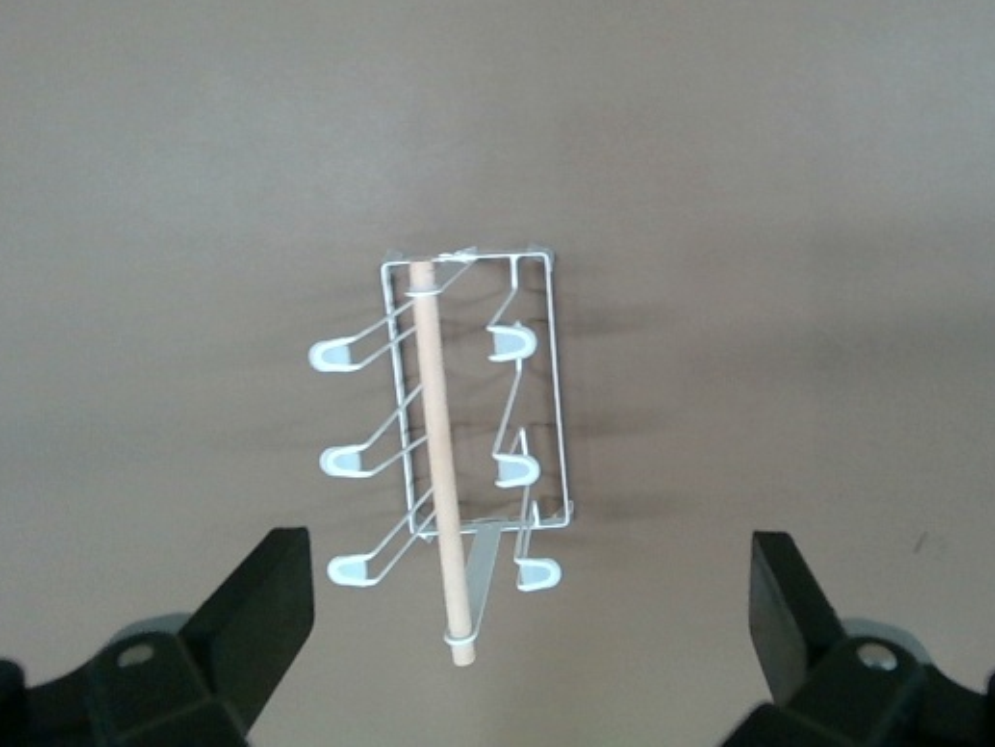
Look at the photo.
### Teleop check — nudging the hand 9 inches forward, would it still be short of the holder at pixel x=534, y=576?
Yes

